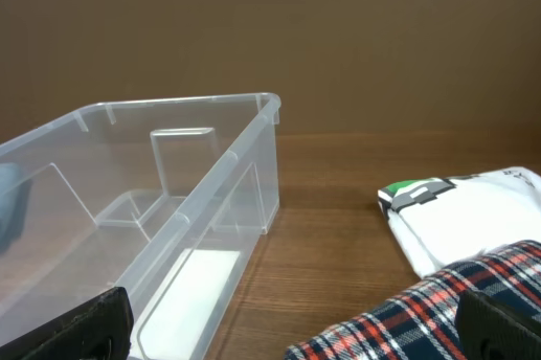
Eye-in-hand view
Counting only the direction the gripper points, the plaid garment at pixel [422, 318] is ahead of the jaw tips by 8 centimetres.
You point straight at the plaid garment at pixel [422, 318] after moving 7 centimetres to the right and 9 centimetres down.
